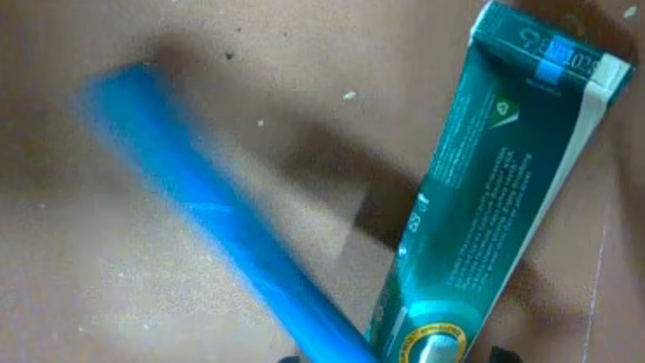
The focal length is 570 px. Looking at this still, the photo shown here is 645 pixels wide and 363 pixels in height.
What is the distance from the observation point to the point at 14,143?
0.435ft

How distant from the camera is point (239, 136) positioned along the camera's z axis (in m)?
0.126

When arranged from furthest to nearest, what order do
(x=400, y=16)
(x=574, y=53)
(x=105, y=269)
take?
(x=105, y=269), (x=400, y=16), (x=574, y=53)

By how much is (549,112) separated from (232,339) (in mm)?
94

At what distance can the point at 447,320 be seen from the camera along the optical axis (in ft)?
0.326

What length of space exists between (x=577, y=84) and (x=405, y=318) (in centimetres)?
5.0

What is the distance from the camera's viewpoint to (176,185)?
129mm

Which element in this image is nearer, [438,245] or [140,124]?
[438,245]

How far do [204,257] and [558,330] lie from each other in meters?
0.087

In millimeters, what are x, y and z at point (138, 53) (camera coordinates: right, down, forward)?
(-38, -27, 123)

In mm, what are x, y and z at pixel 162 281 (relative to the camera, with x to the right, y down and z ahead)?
(-38, 24, 140)

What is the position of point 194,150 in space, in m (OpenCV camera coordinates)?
(-0.028, -0.007, 0.128)

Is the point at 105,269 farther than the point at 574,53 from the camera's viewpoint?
Yes

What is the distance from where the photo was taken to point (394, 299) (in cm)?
10.4

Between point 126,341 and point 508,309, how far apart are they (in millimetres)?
95

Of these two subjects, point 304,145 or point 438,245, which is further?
point 304,145

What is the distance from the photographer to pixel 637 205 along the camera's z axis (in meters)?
0.121

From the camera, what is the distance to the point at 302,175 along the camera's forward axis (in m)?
0.128

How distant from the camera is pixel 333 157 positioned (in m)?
0.126

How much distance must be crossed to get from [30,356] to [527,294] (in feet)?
0.411

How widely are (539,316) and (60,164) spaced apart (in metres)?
0.117

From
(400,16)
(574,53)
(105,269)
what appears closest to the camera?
(574,53)

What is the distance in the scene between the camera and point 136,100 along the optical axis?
125mm
